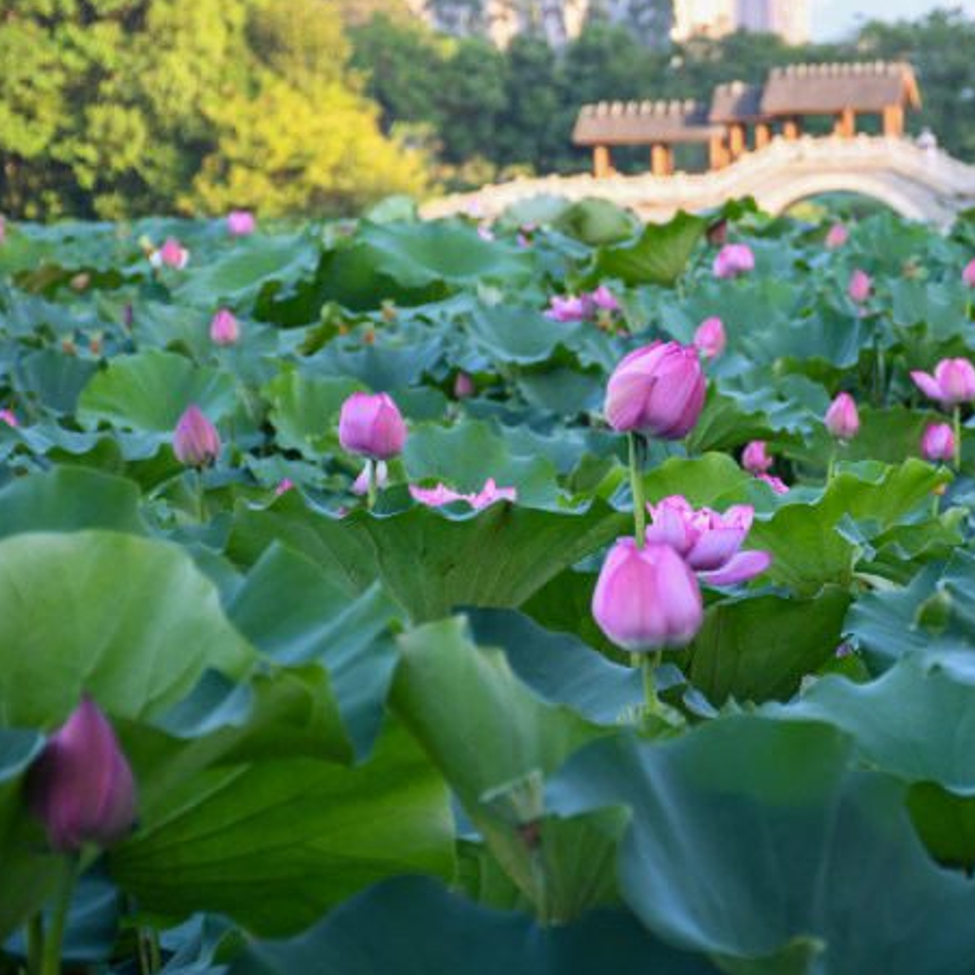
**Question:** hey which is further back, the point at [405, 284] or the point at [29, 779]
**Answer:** point at [405, 284]

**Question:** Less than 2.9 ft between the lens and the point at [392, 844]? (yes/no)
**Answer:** no

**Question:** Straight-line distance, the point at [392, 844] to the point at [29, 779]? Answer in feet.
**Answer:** 0.9

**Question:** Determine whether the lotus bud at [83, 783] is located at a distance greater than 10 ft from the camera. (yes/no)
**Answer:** no

